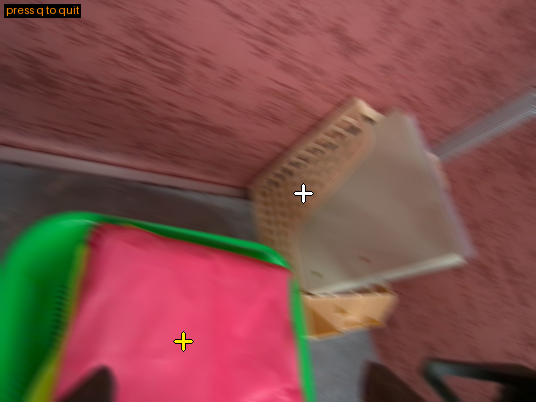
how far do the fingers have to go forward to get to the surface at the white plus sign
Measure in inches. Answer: 15.4 inches
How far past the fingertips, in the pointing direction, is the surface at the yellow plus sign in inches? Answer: 5.1 inches
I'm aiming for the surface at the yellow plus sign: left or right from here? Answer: left
